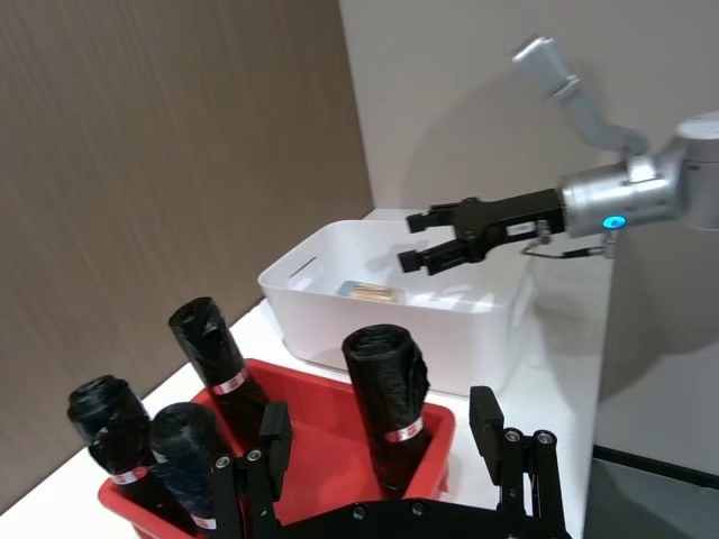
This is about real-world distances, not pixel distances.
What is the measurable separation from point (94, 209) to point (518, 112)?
0.678 metres

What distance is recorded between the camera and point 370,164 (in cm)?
96.5

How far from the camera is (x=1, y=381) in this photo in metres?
0.416

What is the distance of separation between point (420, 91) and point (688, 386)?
0.810 metres

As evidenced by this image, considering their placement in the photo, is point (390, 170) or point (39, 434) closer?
point (39, 434)

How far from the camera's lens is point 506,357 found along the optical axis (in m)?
0.442

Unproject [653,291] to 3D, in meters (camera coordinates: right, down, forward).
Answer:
(0.563, 0.051, 0.848)

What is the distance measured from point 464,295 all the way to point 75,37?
21.30 inches

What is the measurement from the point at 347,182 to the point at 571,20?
47.3cm

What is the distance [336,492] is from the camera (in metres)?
0.381

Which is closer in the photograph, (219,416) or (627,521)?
(219,416)

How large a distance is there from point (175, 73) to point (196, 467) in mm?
488

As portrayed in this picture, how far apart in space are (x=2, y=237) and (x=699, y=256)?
101.1 centimetres

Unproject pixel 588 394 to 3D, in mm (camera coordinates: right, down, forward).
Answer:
(226, 130, 439)

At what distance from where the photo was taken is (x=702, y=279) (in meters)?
0.799

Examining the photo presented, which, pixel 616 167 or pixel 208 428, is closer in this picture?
pixel 208 428

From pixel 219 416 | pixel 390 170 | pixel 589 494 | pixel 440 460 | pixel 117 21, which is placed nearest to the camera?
pixel 440 460

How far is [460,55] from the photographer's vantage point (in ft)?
2.569

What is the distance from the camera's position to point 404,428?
311 mm

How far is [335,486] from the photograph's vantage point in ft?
1.266

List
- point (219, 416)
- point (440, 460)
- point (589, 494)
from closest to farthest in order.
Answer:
point (440, 460) → point (219, 416) → point (589, 494)

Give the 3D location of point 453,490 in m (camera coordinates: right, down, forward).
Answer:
(0.077, 0.191, 0.373)

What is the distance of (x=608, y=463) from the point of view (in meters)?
1.118
